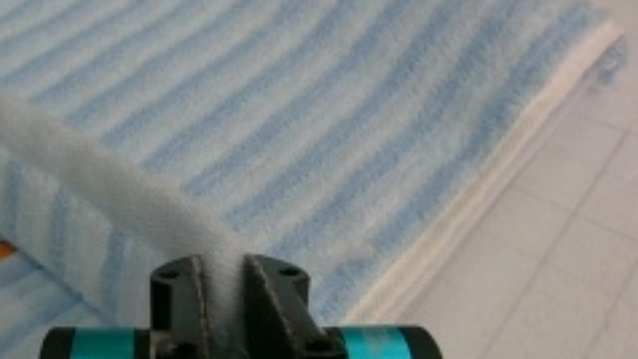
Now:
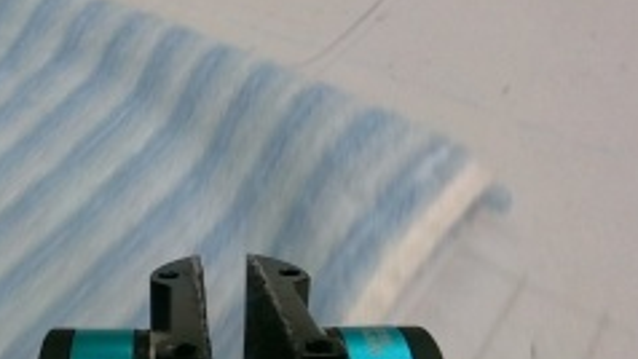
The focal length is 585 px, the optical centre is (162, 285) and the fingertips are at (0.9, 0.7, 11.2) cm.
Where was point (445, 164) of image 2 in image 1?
[571, 35]
